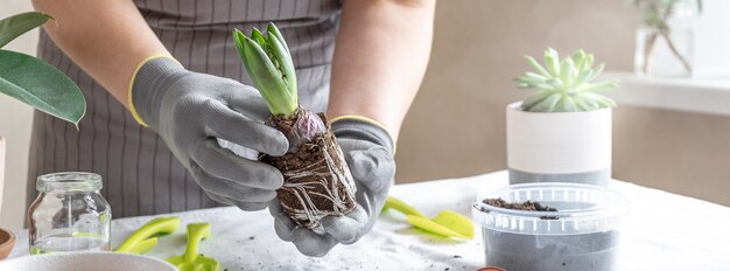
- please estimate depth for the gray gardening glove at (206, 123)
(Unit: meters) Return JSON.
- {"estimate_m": 1.29}
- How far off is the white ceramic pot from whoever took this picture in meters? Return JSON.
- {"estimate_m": 1.55}
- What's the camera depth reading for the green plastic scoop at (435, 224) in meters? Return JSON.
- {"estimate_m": 1.47}
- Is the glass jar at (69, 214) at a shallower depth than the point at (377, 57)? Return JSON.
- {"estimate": true}
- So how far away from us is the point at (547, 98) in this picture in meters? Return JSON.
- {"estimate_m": 1.58}
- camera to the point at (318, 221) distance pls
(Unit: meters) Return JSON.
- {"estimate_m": 1.32}
